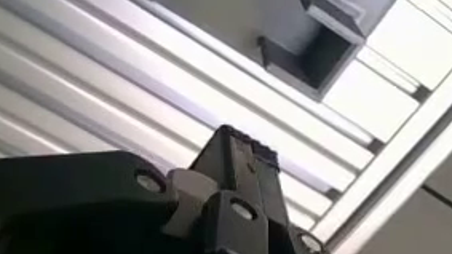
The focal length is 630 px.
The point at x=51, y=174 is 24.3 cm above the work surface.
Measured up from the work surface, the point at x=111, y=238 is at 24.5 cm.
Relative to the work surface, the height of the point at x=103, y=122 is 0.0 cm.
